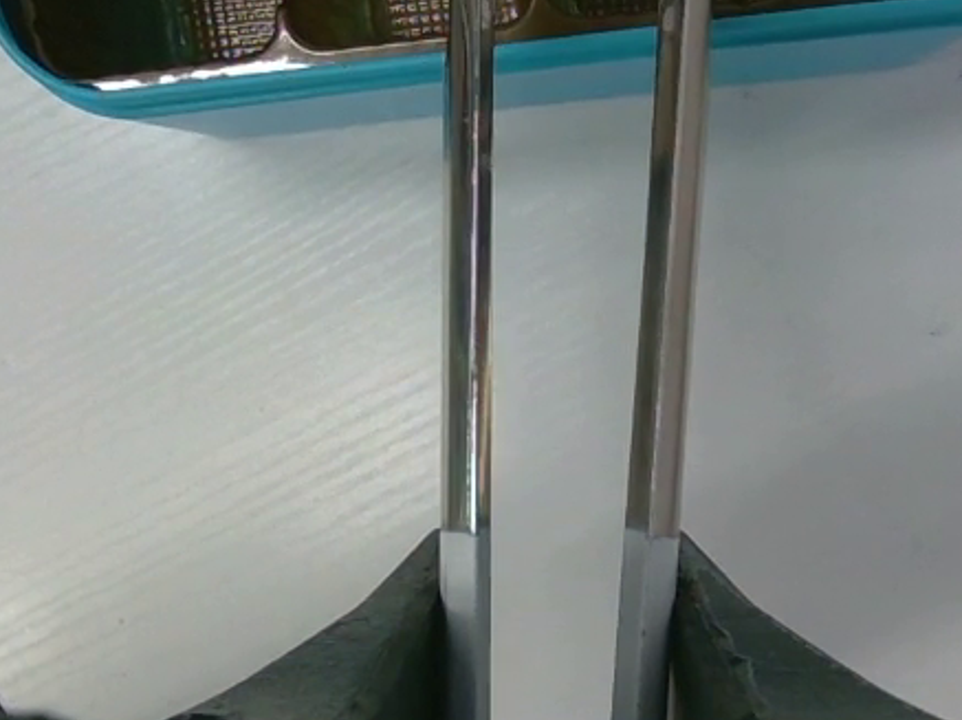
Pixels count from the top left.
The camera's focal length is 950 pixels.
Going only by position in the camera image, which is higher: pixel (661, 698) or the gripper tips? the gripper tips
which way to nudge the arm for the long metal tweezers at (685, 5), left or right right
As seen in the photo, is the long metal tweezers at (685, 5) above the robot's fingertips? yes
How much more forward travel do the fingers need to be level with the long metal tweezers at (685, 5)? 3.2 cm
